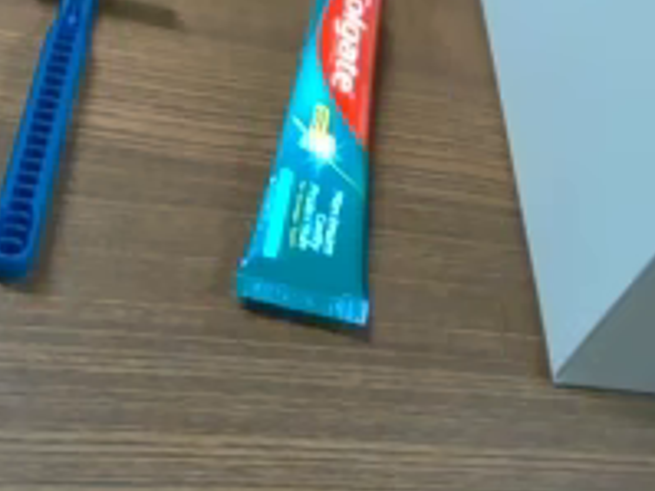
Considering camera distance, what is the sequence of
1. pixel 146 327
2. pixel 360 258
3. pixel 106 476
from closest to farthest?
pixel 106 476 < pixel 146 327 < pixel 360 258

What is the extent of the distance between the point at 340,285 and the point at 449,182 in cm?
6.3

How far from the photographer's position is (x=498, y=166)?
331 millimetres

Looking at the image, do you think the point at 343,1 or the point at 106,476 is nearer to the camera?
the point at 106,476

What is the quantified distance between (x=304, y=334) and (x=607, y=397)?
8.4 cm

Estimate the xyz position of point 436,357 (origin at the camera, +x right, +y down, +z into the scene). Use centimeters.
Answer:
(2.9, 2.9, 28.2)

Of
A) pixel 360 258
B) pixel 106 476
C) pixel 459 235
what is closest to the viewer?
pixel 106 476

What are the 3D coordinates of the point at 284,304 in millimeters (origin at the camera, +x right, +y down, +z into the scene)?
(-10, 15, 272)

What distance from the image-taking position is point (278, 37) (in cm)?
33.8

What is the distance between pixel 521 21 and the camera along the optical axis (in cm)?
33.2

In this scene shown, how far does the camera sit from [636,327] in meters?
0.264

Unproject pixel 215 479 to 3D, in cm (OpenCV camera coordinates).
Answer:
(-2.5, 5.2, 24.7)

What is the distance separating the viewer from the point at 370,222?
303mm

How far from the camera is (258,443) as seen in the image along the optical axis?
0.834 ft

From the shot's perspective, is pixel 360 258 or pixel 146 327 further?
pixel 360 258

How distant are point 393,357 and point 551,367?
1.74 inches

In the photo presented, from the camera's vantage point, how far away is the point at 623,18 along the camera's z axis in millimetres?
266

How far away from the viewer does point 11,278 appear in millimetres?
262

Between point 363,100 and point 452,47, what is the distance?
67 mm

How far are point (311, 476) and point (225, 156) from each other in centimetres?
9.6

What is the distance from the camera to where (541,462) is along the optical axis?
0.271 m

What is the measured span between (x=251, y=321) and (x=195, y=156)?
0.054 meters
